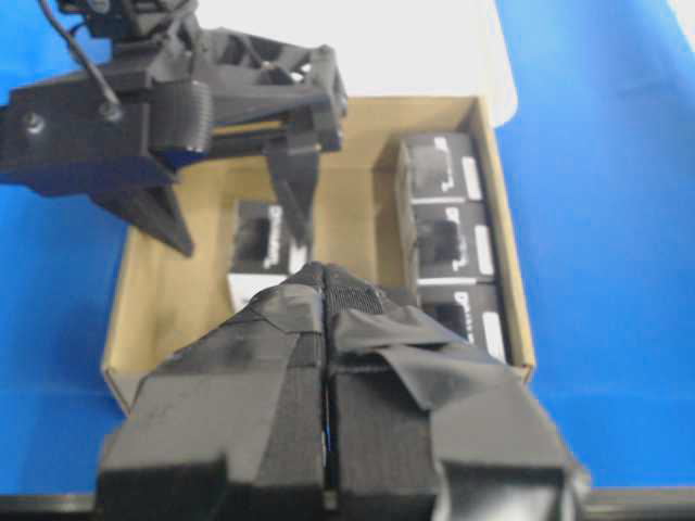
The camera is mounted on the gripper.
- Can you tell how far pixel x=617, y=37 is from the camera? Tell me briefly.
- Somewhere near 558 millimeters.
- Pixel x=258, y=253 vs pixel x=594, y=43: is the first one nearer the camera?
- yes
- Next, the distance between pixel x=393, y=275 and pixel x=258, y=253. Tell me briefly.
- Looks like 90 millimeters.
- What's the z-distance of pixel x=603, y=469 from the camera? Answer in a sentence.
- It's about 357 millimeters away.
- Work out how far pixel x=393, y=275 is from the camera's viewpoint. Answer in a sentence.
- Its depth is about 421 millimeters.
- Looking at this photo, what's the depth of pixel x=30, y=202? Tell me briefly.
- 446 millimeters or so.
